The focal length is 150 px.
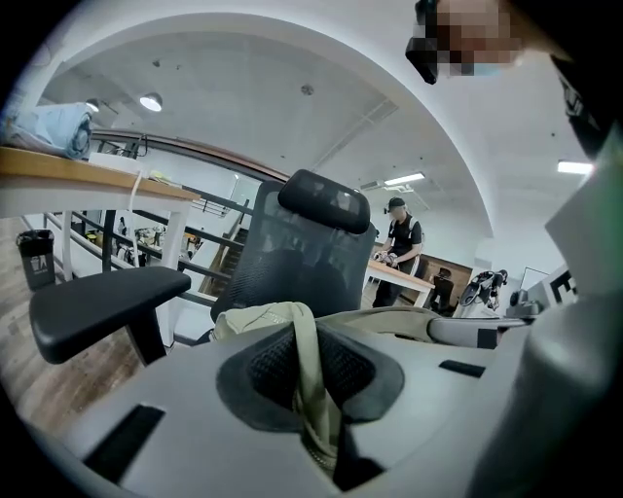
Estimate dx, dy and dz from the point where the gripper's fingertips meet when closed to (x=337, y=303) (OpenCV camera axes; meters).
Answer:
(0.085, 0.128, 0.362)

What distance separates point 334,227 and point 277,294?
31.7 centimetres

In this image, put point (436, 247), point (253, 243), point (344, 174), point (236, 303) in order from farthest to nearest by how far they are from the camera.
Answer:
point (344, 174)
point (436, 247)
point (253, 243)
point (236, 303)

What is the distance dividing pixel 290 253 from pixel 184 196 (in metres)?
0.397

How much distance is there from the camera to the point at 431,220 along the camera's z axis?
138.15 inches

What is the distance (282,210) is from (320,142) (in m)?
4.129

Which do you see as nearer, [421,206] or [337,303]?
[337,303]

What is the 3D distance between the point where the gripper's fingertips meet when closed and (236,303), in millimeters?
368

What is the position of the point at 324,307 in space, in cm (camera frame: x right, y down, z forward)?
(4.9, 19.0, 46.1)

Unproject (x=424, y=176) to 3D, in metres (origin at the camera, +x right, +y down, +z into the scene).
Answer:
(2.544, -1.630, 2.555)

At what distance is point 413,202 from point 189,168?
770.0 cm

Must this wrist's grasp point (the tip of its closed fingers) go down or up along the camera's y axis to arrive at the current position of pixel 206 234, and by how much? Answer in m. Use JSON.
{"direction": "up", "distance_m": 0.125}

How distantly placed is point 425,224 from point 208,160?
5.025 m

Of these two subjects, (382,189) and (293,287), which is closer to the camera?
(293,287)

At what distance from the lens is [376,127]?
2.395 metres

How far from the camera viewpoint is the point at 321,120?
8.828 ft

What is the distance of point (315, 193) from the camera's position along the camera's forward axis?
506 mm

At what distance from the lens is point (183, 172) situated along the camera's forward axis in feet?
13.219

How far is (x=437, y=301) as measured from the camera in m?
2.408

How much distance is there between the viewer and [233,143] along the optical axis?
12.990 feet

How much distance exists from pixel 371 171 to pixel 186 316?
5047mm

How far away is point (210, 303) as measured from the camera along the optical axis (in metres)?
0.663

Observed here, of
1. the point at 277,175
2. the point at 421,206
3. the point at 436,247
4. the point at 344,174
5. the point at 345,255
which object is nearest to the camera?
the point at 345,255

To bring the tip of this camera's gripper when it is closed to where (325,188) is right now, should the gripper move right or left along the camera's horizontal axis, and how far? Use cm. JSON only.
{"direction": "right", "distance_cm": 5.1}

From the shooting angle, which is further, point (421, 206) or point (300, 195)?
point (421, 206)

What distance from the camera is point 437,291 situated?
245.6 centimetres

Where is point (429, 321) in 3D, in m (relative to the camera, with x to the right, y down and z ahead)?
(0.138, 0.082, 0.131)
